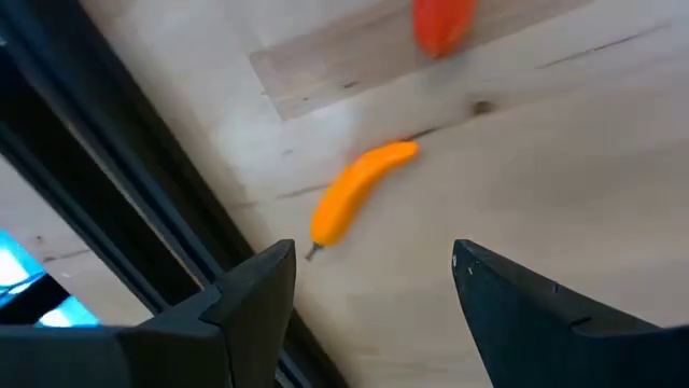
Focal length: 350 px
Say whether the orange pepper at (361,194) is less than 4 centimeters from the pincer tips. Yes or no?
yes
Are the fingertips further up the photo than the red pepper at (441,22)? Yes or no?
no
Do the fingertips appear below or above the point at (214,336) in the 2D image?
above
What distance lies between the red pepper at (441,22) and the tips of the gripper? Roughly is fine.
7 centimeters
